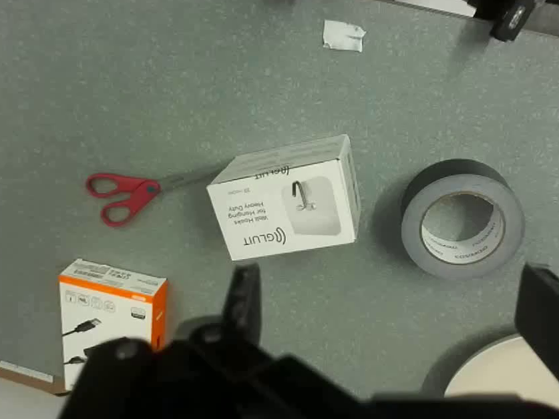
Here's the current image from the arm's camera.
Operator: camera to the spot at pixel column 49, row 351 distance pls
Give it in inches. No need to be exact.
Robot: About 30 inches.
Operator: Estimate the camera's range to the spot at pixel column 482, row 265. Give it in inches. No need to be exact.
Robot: About 19 inches.
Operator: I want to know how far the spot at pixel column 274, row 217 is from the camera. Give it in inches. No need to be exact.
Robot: About 19 inches.
